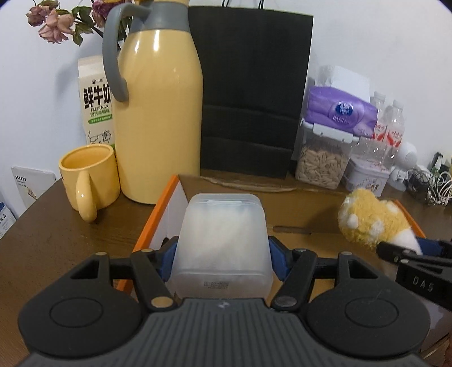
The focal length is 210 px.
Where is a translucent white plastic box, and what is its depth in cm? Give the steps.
Location: (221, 240)
Edge pixels: (176, 245), (269, 246)
Size in the image = √((269 - 176)² + (246 - 245)²) = 93 px
Real size ≈ 5.6 cm
Depth = focal length × real size / size in the image = 210 × 5.6 / 93 = 12.6 cm
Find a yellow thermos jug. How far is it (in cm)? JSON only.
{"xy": [158, 113], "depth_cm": 24.5}
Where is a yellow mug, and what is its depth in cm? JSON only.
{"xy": [87, 181], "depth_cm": 23.3}
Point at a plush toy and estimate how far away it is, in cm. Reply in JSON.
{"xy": [372, 220], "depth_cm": 17.2}
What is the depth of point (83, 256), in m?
0.210
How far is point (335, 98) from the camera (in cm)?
31.1
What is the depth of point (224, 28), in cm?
29.6
